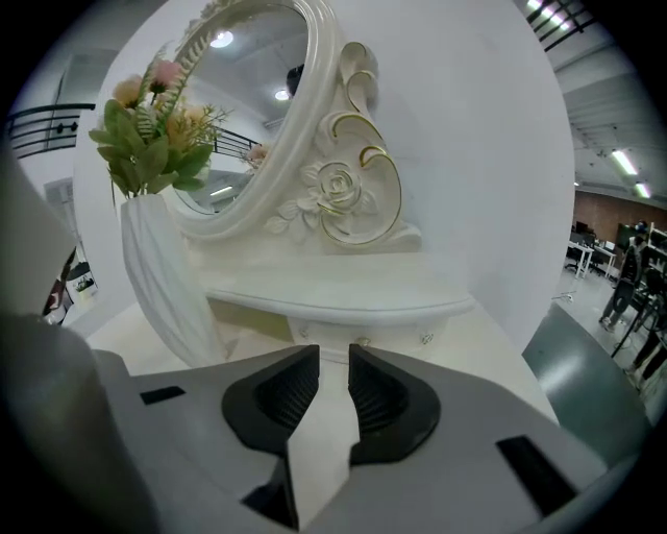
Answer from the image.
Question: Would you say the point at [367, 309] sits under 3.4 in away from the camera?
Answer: no

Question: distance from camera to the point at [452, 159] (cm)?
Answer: Estimated at 15.8 cm.

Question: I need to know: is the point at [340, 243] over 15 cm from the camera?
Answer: yes

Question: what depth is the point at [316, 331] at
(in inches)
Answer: I'd say 6.1 in.

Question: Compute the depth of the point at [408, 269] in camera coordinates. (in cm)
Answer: That's 17.9 cm.

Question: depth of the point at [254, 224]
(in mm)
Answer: It's roughly 243 mm from the lens.

